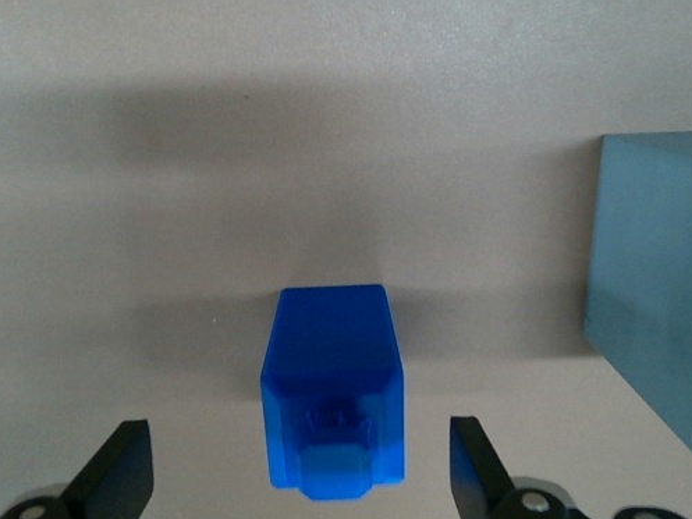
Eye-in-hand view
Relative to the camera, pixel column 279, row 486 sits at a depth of 182 mm.
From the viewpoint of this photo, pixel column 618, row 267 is 207 mm away.
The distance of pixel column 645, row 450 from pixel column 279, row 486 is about 190 mm.
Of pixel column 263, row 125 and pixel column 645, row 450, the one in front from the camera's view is pixel column 263, row 125.
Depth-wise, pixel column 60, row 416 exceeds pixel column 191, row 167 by 39 mm.
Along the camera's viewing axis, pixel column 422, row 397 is 255 mm out.
